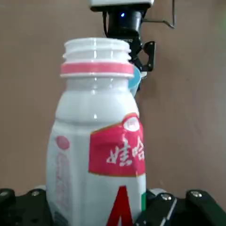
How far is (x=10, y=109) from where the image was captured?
0.40m

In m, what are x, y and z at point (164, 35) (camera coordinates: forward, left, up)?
(0.578, -0.163, 0.242)

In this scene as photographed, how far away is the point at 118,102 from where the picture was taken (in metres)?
0.09

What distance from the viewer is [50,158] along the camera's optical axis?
0.09 m

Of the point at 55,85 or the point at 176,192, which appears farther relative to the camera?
the point at 55,85

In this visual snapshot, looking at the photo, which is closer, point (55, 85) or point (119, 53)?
point (119, 53)

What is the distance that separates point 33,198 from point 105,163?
0.05m

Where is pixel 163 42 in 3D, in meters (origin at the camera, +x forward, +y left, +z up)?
(0.558, -0.152, 0.214)

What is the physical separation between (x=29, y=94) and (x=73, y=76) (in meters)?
0.38

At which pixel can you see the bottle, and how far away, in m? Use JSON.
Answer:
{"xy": [72, 151], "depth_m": 0.084}

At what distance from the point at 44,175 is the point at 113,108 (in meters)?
0.29

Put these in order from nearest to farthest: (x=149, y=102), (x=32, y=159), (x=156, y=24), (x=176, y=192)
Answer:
(x=176, y=192)
(x=32, y=159)
(x=149, y=102)
(x=156, y=24)

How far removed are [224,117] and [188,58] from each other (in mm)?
205

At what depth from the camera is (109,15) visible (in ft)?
1.12

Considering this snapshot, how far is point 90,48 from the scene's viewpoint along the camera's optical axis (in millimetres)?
89

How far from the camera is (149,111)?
1.346ft

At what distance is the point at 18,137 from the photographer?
1.192ft

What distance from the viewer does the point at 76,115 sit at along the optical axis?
8.5cm
